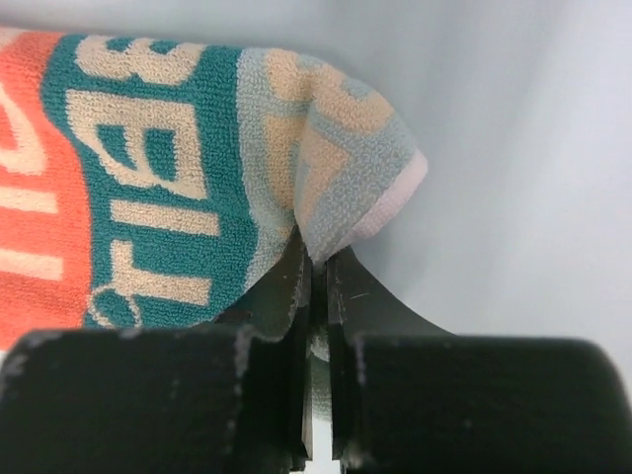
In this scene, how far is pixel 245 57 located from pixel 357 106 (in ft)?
0.172

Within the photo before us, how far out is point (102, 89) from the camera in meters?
0.165

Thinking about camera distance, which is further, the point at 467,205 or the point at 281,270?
the point at 467,205

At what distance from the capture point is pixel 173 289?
171 millimetres

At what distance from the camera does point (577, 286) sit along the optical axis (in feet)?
0.525

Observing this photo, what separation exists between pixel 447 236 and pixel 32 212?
19.5 cm

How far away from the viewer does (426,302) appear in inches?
6.70

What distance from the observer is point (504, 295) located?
16.5cm

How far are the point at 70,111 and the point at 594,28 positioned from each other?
218mm

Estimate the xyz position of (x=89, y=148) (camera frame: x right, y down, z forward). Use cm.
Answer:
(-11.2, -3.6, 16.6)

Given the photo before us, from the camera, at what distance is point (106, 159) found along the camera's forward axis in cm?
16.7

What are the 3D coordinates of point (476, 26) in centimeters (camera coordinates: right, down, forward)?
(5.5, -7.7, 14.4)

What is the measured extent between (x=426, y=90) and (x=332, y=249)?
0.242 feet

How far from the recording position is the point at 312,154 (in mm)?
151

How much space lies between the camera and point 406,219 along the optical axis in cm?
16.3

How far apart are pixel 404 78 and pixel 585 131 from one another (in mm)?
74

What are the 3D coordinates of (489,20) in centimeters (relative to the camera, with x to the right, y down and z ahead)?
(5.9, -7.9, 14.3)

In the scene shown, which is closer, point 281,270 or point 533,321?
point 281,270

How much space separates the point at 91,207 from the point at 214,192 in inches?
2.47

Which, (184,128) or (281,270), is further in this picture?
(184,128)

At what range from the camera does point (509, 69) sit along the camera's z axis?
146 millimetres
